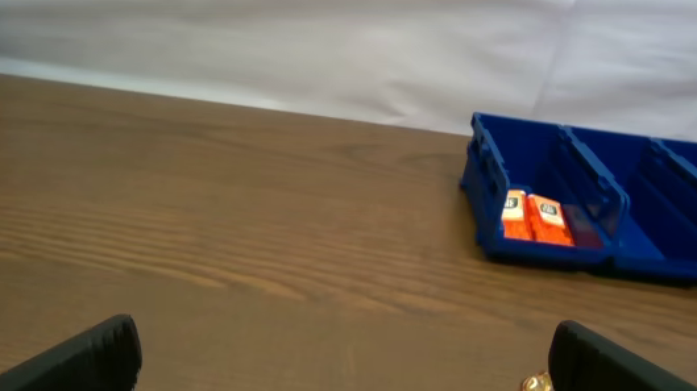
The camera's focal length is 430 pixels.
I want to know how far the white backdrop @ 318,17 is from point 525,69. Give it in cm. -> It comes to 27.6 cm.
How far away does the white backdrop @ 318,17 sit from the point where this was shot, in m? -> Somewhere near 0.549 m.
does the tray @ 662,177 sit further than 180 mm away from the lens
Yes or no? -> yes
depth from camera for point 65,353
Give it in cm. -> 7.7 cm, roughly.
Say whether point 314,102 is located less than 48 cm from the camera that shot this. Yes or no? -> no
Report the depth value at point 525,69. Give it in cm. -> About 55.6 cm.
